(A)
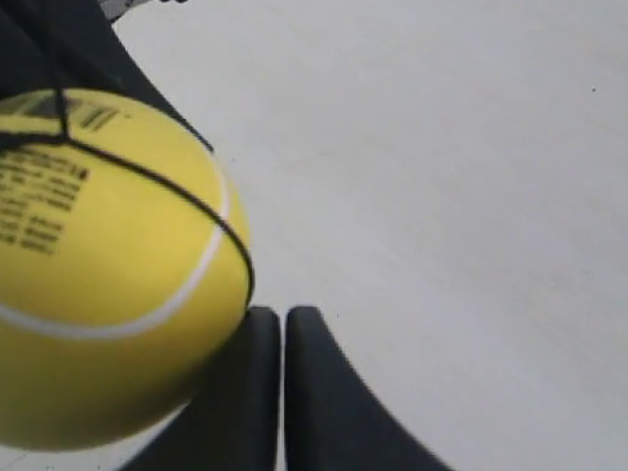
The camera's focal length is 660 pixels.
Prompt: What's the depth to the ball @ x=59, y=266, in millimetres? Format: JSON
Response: {"value_mm": 90}

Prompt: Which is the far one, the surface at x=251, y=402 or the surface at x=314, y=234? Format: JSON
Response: {"value": "surface at x=314, y=234"}

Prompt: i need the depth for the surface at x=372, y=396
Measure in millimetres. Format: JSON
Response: {"value_mm": 86}

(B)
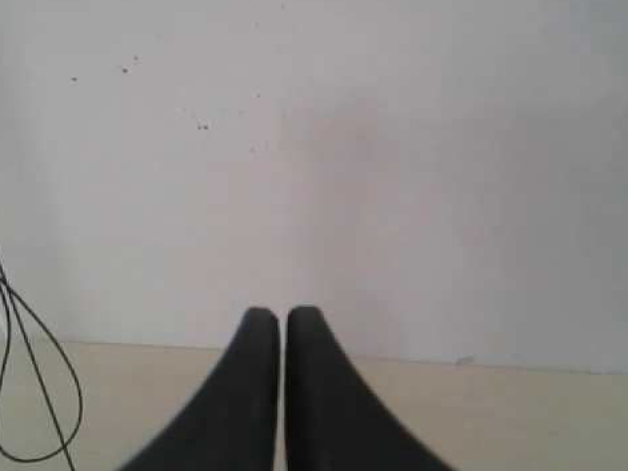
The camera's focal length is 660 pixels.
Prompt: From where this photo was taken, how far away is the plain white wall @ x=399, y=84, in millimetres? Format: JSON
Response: {"value_mm": 683}

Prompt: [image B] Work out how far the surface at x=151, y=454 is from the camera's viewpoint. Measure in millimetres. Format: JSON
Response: {"value_mm": 73}

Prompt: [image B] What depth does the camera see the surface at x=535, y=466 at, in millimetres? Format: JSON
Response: {"value_mm": 606}

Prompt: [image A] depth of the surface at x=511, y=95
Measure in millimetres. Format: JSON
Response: {"value_mm": 458}

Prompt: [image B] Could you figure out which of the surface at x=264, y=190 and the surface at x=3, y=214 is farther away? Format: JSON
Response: {"value": "surface at x=3, y=214"}

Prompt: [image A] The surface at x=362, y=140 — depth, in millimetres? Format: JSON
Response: {"value_mm": 425}

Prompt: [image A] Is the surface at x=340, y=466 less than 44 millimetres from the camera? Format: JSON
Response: {"value": false}

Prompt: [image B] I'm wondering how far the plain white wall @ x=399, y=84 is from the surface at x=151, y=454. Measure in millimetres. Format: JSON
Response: {"value_mm": 645}

